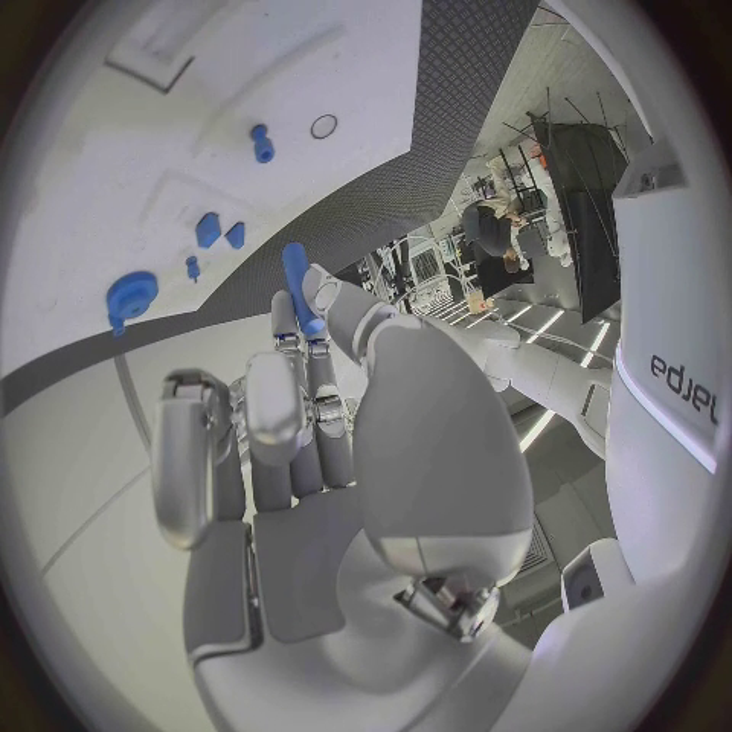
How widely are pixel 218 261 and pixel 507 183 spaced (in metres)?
2.12

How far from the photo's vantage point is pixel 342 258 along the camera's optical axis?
0.50 metres

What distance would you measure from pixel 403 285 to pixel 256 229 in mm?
601

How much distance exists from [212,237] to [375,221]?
311 mm

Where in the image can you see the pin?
(299, 288)

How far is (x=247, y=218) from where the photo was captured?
0.588ft

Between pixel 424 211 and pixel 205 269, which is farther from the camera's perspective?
pixel 424 211

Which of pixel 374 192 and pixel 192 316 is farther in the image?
pixel 192 316

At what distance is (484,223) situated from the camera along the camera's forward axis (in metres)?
1.37

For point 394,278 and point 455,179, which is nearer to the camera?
point 455,179

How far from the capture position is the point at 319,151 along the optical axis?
14.3cm

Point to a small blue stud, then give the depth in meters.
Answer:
(260,145), 0.094 meters

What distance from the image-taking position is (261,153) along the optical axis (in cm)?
9.5

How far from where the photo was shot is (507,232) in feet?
4.39

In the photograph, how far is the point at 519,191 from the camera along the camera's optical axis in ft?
4.06

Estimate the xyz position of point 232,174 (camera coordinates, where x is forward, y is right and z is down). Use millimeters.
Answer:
(117, -98, -119)

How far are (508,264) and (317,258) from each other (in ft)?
7.39

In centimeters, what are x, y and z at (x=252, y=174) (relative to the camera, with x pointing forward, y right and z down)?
(12.9, -8.7, -12.6)

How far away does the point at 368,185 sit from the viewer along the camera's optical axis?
0.23 meters
